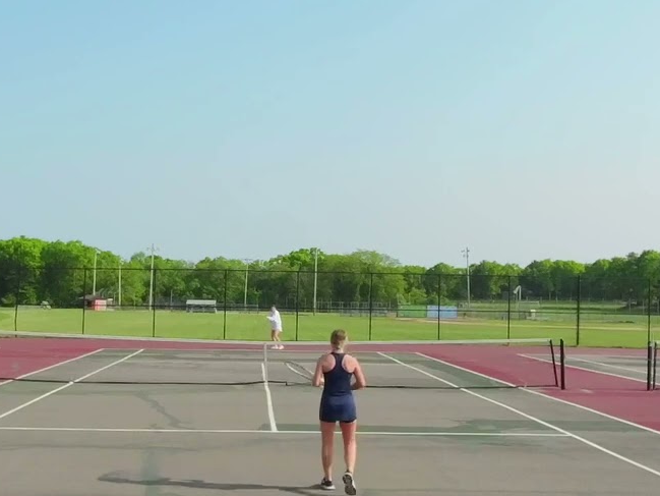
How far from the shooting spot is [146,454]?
11153 millimetres

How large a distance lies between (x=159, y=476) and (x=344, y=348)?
2824 mm

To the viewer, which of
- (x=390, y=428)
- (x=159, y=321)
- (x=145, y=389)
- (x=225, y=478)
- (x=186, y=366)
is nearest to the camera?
(x=225, y=478)

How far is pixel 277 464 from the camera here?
10.7 m

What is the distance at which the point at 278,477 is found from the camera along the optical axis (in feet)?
32.8

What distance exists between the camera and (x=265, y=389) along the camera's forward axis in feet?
64.4

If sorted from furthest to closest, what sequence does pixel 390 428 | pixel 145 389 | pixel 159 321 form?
pixel 159 321, pixel 145 389, pixel 390 428

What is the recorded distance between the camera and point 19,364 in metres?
25.8

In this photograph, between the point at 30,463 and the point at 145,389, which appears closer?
the point at 30,463

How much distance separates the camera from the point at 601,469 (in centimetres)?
1108

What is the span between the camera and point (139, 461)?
10.6 meters

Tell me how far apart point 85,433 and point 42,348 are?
22.1m

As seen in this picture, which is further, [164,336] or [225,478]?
[164,336]

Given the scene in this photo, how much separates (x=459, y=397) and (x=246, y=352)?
16.1 m

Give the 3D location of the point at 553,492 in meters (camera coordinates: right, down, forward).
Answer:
(2.48, 2.73, 9.63)

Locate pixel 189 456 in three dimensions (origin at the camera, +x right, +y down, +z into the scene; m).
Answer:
(-1.87, 2.78, 11.11)

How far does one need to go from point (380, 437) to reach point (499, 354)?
23.4 m

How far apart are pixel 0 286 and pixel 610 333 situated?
5003 centimetres

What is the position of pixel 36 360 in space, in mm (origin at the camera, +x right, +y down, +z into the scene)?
(-9885, 3773, 27649)

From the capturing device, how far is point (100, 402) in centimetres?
1644

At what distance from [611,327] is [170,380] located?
5717cm

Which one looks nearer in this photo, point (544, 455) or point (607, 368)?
point (544, 455)

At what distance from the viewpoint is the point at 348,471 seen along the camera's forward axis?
9.13 meters
